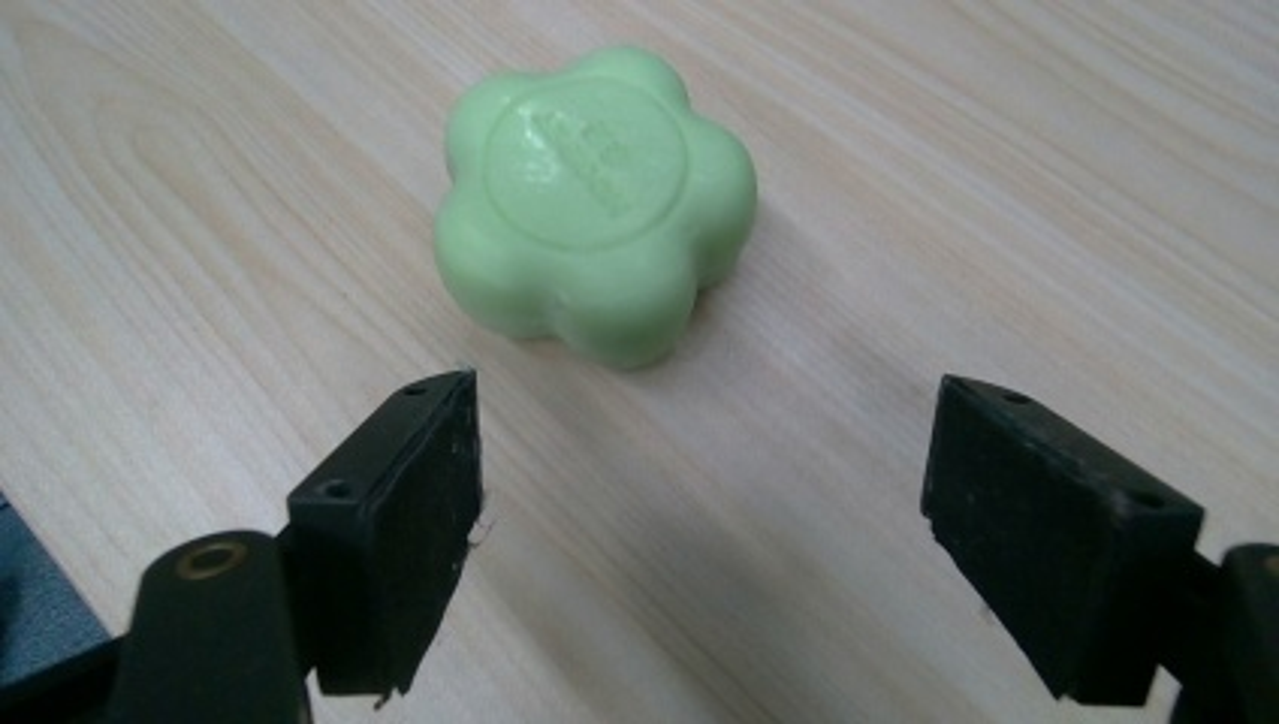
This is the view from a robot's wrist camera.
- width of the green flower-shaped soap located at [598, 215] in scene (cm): 6.1
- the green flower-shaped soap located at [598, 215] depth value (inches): 4.7
